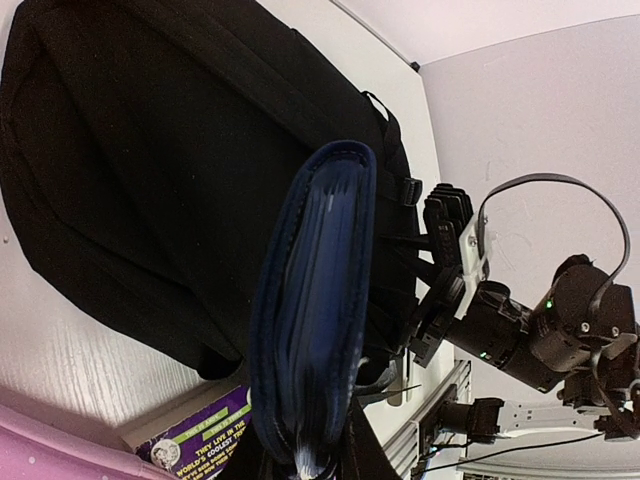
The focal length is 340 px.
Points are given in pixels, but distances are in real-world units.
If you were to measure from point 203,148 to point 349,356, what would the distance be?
17.4cm

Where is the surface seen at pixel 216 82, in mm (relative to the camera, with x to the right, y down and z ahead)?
(-65, -103, 211)

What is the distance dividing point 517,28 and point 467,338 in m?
0.719

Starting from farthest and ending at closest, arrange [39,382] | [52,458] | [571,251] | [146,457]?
[571,251]
[146,457]
[39,382]
[52,458]

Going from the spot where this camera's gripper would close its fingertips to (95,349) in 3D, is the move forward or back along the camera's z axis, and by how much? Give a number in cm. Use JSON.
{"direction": "forward", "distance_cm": 8.9}

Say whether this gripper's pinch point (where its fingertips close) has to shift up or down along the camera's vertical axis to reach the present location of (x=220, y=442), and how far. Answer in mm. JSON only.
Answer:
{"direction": "down", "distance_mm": 105}

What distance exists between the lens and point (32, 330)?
152 mm

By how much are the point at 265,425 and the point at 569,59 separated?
875 millimetres

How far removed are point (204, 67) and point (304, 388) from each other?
21.1 cm

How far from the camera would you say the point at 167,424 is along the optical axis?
0.638ft

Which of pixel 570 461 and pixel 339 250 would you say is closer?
pixel 339 250

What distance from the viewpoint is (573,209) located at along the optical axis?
22.63 inches

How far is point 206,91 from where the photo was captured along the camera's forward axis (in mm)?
205

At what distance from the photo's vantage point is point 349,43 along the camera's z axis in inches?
19.24

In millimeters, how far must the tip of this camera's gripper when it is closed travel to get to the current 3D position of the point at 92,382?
172

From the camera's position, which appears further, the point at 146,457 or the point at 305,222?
the point at 146,457

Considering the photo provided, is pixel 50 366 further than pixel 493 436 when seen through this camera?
No

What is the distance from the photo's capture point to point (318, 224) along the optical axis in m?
0.075

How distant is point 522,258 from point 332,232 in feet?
2.426

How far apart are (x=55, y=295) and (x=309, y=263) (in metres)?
0.188

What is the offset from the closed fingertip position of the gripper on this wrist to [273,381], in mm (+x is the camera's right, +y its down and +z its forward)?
(-8, -22, -29)

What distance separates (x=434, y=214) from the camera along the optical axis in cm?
20.7

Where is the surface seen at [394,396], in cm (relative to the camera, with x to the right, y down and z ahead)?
(12.0, 23.6, 44.7)

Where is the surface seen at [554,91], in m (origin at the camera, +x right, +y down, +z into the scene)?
(0.539, -0.316, 0.578)

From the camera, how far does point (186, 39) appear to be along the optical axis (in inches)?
7.44

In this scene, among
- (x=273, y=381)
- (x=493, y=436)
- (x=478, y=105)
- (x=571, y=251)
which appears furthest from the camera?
(x=478, y=105)

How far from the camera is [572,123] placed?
0.561 meters
